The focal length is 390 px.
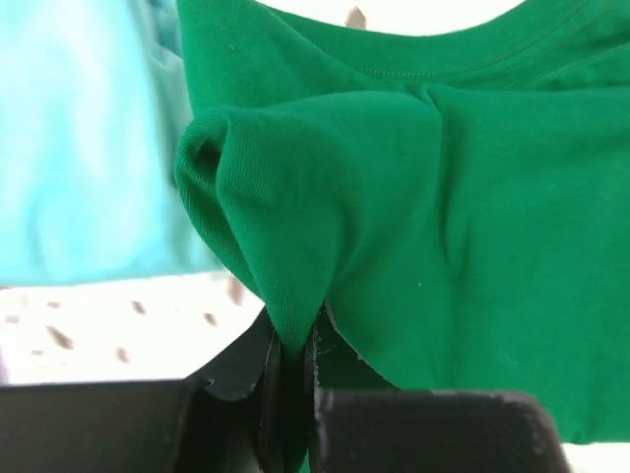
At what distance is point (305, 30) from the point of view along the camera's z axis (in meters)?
0.18

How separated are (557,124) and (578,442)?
16.9 centimetres

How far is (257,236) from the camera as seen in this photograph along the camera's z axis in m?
0.10

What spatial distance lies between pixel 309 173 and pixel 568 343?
18.0 cm

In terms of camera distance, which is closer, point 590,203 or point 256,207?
point 256,207

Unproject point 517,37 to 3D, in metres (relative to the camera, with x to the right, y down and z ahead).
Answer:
(0.094, -0.097, 0.182)

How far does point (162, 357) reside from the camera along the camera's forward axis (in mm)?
317

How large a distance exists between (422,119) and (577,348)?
0.482 feet

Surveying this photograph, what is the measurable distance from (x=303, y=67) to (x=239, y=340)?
0.12 metres

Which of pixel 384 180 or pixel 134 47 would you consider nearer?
pixel 384 180

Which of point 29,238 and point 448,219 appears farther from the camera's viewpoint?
point 29,238

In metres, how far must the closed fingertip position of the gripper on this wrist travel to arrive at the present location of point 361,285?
0.03

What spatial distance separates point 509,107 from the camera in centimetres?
18.3

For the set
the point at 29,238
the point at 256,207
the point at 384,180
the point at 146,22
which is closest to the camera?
the point at 256,207

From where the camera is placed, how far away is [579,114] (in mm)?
179

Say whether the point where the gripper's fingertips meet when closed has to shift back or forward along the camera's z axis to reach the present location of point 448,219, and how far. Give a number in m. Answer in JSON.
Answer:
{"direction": "forward", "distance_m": 0.045}

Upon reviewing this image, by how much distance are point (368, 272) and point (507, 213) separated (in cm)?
8.4

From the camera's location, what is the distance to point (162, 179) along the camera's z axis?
201 mm

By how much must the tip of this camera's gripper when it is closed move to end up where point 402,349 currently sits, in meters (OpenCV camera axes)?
(0.048, 0.029, 0.039)

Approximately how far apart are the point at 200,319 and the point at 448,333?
187 mm

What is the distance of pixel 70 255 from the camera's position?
228 millimetres

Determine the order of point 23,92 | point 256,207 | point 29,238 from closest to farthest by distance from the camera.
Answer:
point 256,207 < point 23,92 < point 29,238

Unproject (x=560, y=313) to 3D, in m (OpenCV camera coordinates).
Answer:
(0.127, 0.039, 0.202)

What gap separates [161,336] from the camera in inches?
12.33

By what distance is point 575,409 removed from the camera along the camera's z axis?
0.20 m

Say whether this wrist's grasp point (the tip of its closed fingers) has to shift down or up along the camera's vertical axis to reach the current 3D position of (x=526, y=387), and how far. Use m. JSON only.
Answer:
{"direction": "down", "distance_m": 0.056}

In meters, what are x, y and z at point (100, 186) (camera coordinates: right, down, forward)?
(-0.121, -0.029, 0.209)
